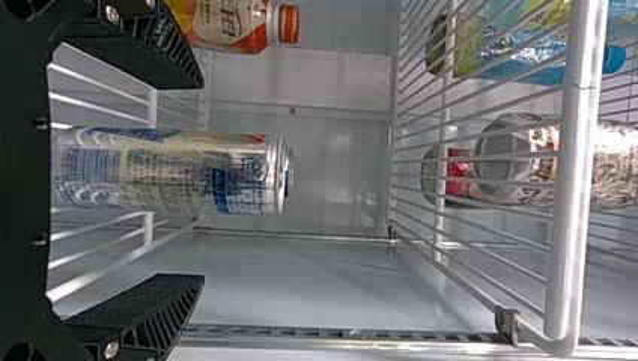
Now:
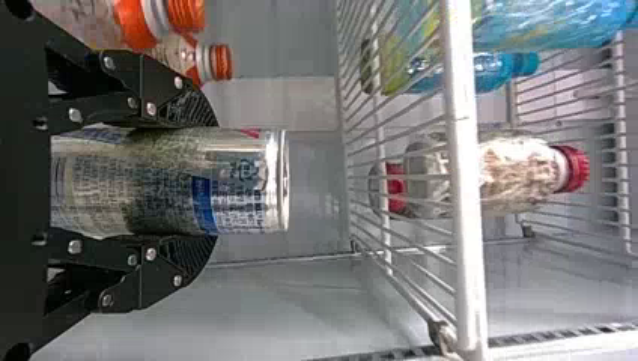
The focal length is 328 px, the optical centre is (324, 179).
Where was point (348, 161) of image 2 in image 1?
[396, 145]
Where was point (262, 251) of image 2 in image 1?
[297, 226]
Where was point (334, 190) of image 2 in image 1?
[377, 173]
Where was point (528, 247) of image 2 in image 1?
hidden
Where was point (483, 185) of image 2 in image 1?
hidden
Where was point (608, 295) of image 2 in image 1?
out of view
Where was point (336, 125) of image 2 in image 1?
[388, 107]
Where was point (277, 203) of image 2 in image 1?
moved
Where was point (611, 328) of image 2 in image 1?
out of view
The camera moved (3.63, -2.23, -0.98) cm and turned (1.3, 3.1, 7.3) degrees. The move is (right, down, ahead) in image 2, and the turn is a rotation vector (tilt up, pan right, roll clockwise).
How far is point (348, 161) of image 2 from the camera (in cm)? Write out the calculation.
Same point in image 1: (396, 145)
Lens distortion: small
With the camera's turn undone = (396, 145) rotated by (-1.3, -3.1, -7.3) degrees = (373, 145)
Parallax in x = 373 − 348 = 25 px
Pixels from centre = 373 − 324 = 49 px
Depth = (focal length × move right − pixels from centre × move ahead) / parallax = (328 × 3.63 − 49 × (-0.98)) / 25 = (1190.64 − (-48.02)) / 25 = 1238.66 / 25 = 49.5 cm
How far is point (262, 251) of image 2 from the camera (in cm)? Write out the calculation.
Same point in image 1: (297, 226)
Lens distortion: small
With the camera's turn undone = (297, 226) rotated by (-1.3, -3.1, -7.3) degrees = (286, 238)
Parallax in x = 286 − 262 = 24 px
Pixels from centre = 286 − 324 = -38 px
Depth = (focal length × move right − pixels from centre × move ahead) / parallax = (328 × 3.63 − (-38) × (-0.98)) / 24 = (1190.64 − 37.24) / 24 = 1153.4 / 24 = 48.1 cm
